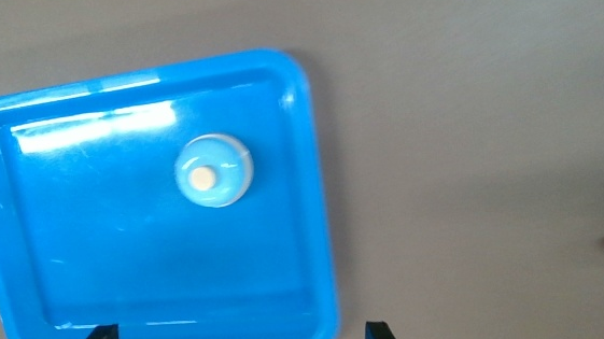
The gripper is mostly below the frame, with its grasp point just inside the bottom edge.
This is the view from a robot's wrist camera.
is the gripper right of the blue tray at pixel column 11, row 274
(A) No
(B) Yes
(B) Yes
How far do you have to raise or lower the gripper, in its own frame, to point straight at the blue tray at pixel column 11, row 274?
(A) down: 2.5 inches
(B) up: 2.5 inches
(A) down: 2.5 inches
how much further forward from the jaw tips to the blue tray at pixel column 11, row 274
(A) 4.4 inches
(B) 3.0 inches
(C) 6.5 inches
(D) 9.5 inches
(D) 9.5 inches
